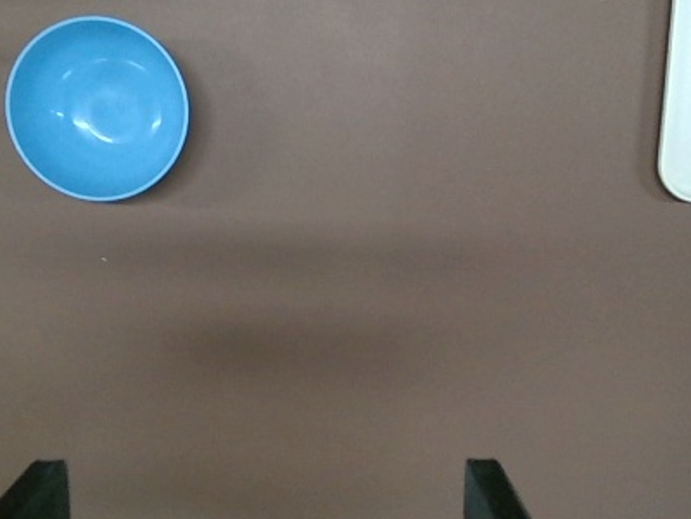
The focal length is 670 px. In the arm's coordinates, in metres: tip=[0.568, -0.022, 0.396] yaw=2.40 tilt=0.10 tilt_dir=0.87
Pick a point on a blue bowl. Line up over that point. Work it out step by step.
Blue bowl: at (95, 92)
Going straight down, the gripper lands at: (296, 204)
Offset right in the picture ~ -0.157 m
Offset up in the picture ~ 0.094 m
Picture right, in the arm's axes = (cos(yaw), sin(yaw)) = (cos(2.40), sin(2.40)) = (-0.737, 0.675)
Picture up, in the arm's axes = (-sin(yaw), cos(yaw)) = (-0.675, -0.737)
Move = offset right * picture right + offset up * picture up = -0.157 * (-0.737, 0.675) + 0.094 * (-0.675, -0.737) = (0.052, -0.175) m
Target = tip + move = (0.568, -0.022) + (0.052, -0.175) = (0.620, -0.197) m
Distance to move = sqrt(0.052**2 + (-0.175)**2) = 0.183 m
Lined up before the move (within 0.02 m)? 0.183 >= 0.02, so no
